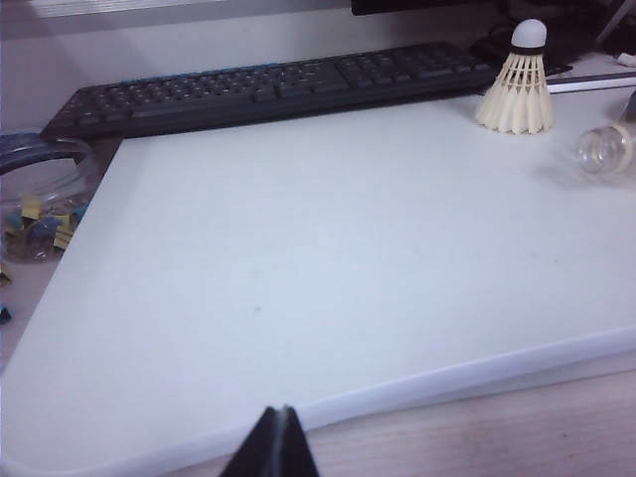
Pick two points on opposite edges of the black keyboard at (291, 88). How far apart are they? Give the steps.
Real span ~ 42.7 cm
Endpoints: (51, 119), (488, 64)
Span in the image = sqrt((488 - 51)**2 + (119 - 64)**2) = 440 px
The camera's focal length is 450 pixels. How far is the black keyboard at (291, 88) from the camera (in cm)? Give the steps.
Depth = focal length * real span / span in the image = 450 * 42.7 / 440 = 43.7 cm
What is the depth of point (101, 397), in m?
0.20
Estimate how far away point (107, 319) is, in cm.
23.8
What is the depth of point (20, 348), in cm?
22.5
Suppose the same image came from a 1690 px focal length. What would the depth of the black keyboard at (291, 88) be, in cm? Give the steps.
Depth = focal length * real span / span in the image = 1690 * 42.7 / 440 = 164.0 cm
